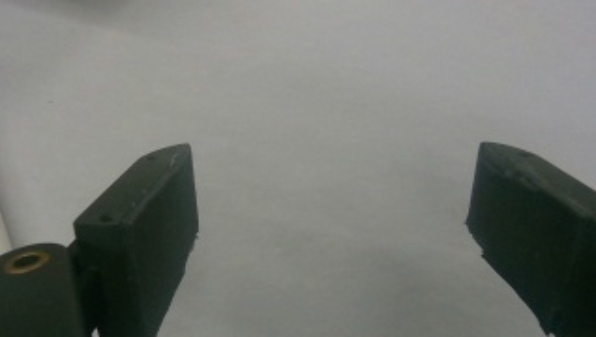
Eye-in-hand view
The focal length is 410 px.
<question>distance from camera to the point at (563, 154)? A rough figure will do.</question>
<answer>roughly 6 inches</answer>
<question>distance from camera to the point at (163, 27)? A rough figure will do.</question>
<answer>roughly 7 inches</answer>
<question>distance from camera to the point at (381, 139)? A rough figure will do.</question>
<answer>roughly 6 inches</answer>
